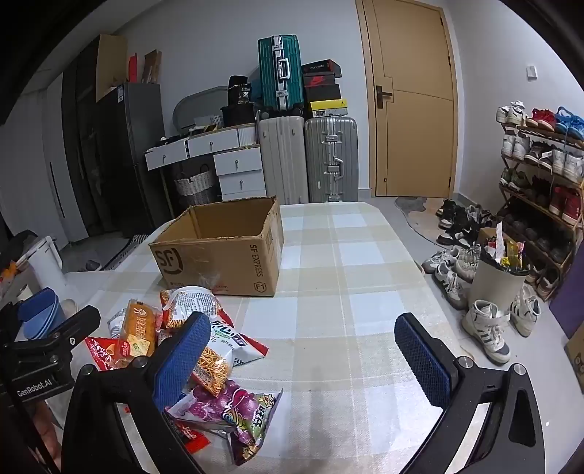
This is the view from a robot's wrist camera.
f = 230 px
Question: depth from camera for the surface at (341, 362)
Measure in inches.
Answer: About 9.0 inches.

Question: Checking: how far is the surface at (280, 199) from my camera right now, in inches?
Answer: About 64.8 inches.

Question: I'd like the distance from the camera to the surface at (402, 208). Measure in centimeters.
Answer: About 195.2 centimeters.

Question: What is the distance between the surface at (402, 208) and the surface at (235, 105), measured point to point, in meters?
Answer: About 1.685 meters.

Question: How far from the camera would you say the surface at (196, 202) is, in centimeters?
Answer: About 158.6 centimeters.

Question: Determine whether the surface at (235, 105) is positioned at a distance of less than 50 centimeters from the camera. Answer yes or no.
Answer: No.

